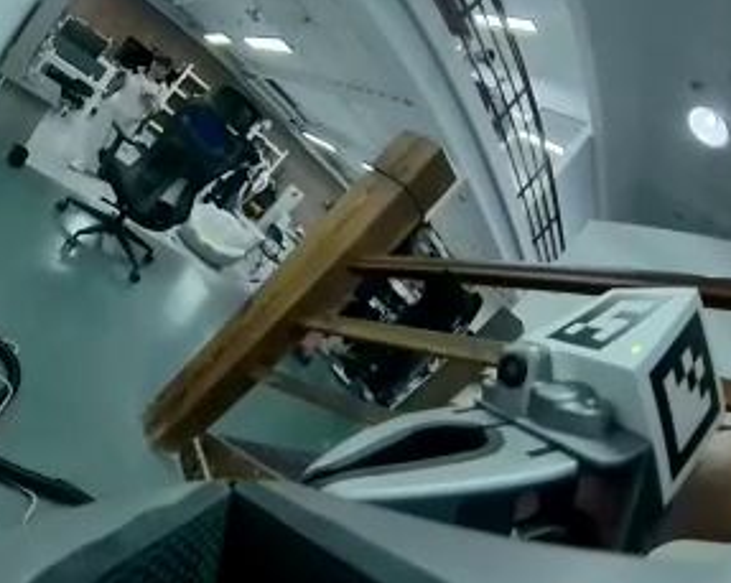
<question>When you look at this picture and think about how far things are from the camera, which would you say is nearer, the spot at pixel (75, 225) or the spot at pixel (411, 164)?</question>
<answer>The spot at pixel (411, 164).</answer>
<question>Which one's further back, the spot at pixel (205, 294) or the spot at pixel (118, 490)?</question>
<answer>The spot at pixel (205, 294).</answer>
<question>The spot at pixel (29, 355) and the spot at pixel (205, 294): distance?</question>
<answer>Roughly 170.1 cm.</answer>
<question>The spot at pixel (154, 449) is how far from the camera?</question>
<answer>Roughly 110.6 cm.</answer>
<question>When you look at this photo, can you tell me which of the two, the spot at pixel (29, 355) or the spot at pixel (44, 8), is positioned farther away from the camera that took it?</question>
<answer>The spot at pixel (44, 8).</answer>
